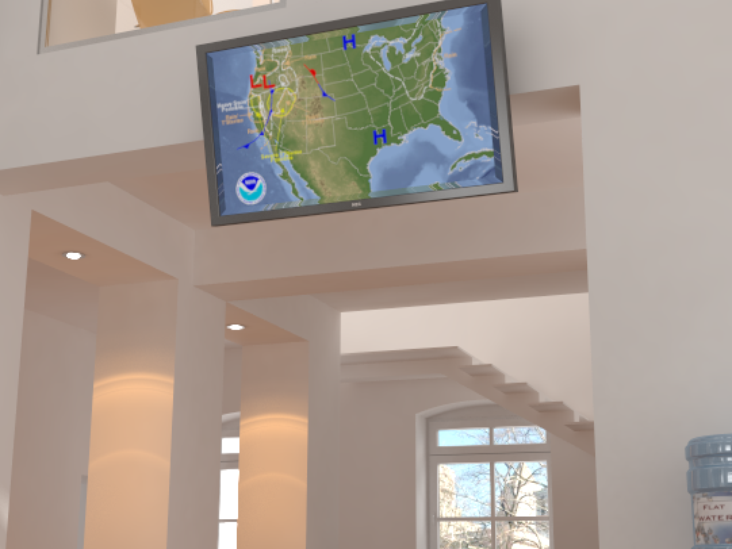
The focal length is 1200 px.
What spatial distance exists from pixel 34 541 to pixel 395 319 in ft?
13.2

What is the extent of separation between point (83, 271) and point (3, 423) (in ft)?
6.16

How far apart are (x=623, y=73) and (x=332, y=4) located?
139 centimetres

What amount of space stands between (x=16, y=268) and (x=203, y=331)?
212 centimetres

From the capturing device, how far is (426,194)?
501 cm

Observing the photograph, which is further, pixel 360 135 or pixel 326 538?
pixel 326 538

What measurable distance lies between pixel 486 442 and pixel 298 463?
410 centimetres

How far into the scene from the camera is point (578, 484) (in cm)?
1093

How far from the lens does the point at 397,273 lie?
26.0ft

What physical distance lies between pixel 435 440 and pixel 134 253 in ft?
16.7

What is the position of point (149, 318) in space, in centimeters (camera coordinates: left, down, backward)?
(147, 30, -810)

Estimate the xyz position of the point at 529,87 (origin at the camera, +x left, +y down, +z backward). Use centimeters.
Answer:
(-68, -78, -504)

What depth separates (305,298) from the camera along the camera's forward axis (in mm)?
10102

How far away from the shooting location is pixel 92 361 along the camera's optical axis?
461 inches

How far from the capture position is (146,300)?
8134 mm

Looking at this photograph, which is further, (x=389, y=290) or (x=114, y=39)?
(x=389, y=290)

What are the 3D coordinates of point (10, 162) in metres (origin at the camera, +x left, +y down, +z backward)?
(1.79, -0.56, -5.95)

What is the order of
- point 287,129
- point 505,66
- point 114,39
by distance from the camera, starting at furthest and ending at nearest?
1. point 114,39
2. point 287,129
3. point 505,66

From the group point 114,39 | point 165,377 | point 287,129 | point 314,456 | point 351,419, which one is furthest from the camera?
point 351,419

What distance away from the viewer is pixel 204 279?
27.1ft

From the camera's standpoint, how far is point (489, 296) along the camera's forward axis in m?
10.2

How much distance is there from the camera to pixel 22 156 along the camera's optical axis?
5.94m

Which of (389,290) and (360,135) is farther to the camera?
(389,290)
